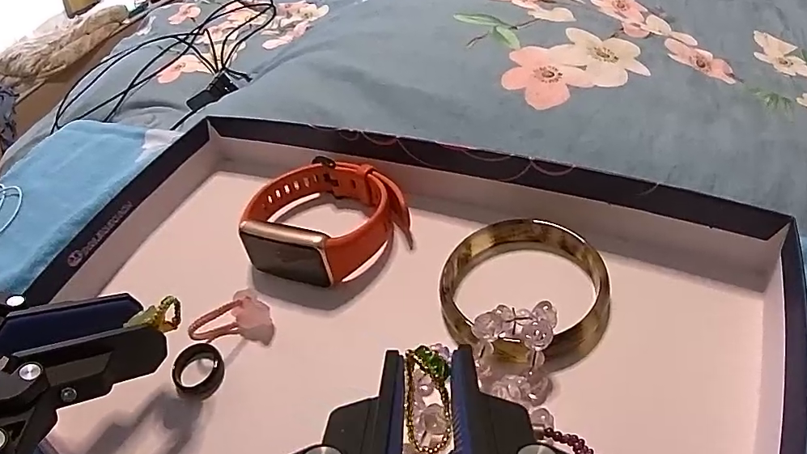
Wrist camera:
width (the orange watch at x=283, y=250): 2.7 in.
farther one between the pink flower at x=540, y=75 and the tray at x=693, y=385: The pink flower.
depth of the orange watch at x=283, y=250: 7.4 in.
